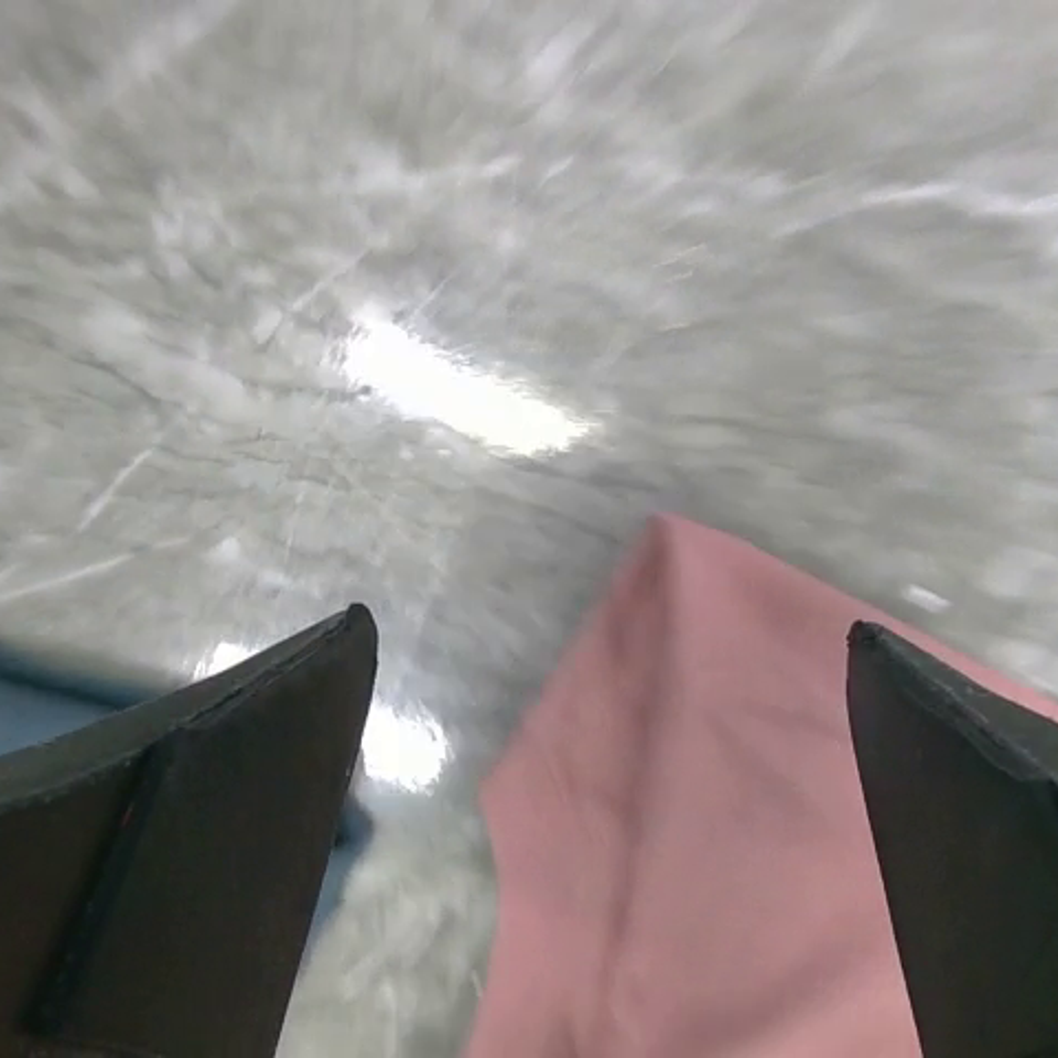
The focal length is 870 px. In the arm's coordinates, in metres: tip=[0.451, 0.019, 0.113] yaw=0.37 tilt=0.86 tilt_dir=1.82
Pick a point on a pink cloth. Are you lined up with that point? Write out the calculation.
Pink cloth: pixel (693, 902)
Going straight down, the gripper lands at: (575, 583)
Offset right in the picture ≈ 0.035 m
Offset up in the picture ≈ -0.095 m
Picture right, in the arm's axes = (cos(yaw), sin(yaw)) = (cos(0.37), sin(0.37)) = (0.932, 0.362)
Picture up, in the arm's axes = (-sin(yaw), cos(yaw)) = (-0.362, 0.932)
Move = offset right × picture right + offset up × picture up = 0.035 × (0.932, 0.362) + (-0.095) × (-0.362, 0.932) = (0.067, -0.076) m
Target = tip + move = (0.451, 0.019) + (0.067, -0.076) = (0.518, -0.057) m
Distance to move = √(0.067² + (-0.076)²) = 0.101 m
Lined up (within 0.02 m)? 0.101 ≥ 0.02, so no
